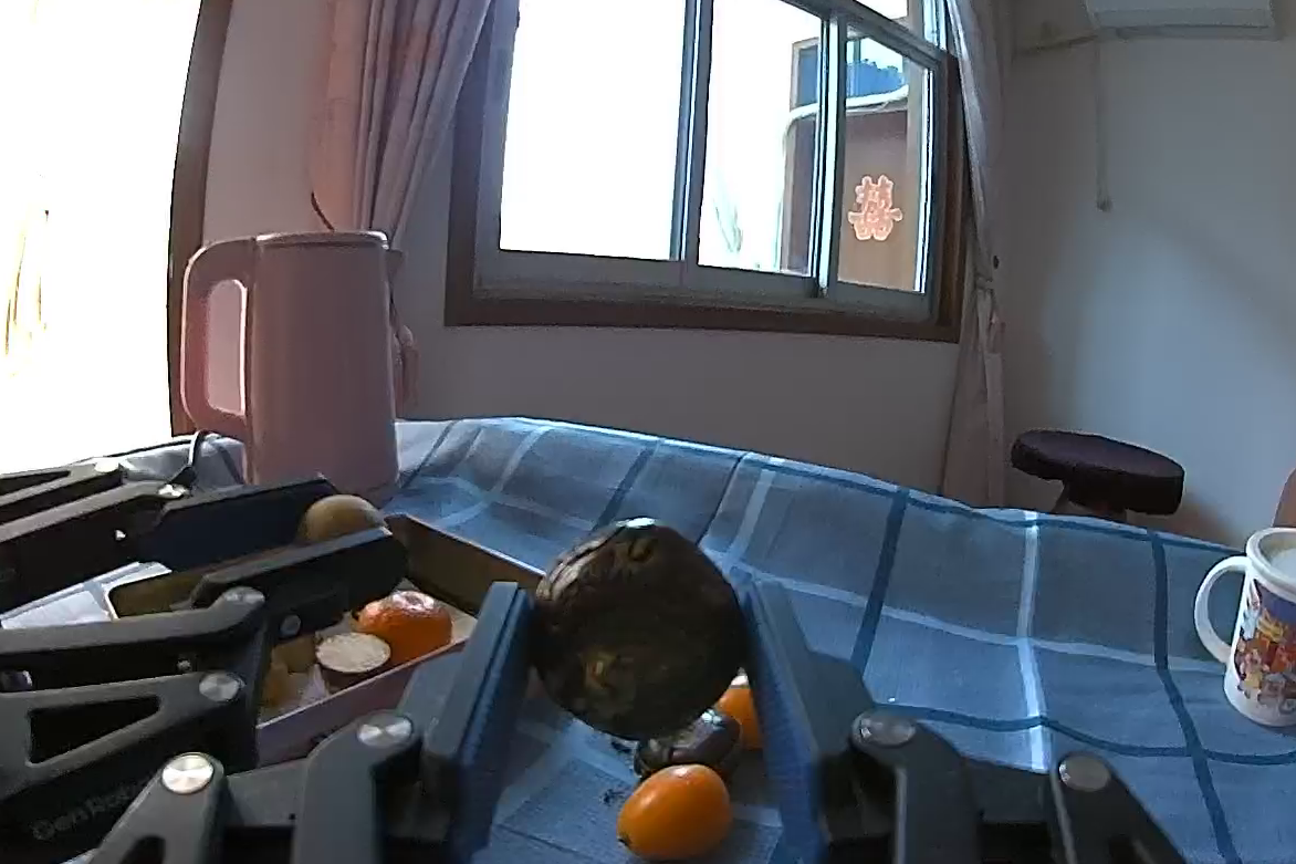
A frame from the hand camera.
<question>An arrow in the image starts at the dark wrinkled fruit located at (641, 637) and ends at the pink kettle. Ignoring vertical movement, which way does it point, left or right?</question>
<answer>Left.</answer>
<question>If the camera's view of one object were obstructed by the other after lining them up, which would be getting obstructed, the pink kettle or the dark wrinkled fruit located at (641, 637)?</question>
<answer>The pink kettle.</answer>
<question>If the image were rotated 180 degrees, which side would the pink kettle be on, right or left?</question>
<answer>Right.</answer>
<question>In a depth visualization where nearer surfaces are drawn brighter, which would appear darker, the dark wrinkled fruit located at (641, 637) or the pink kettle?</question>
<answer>The pink kettle.</answer>
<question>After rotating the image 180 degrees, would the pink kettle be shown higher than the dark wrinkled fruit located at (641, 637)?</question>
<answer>No.</answer>
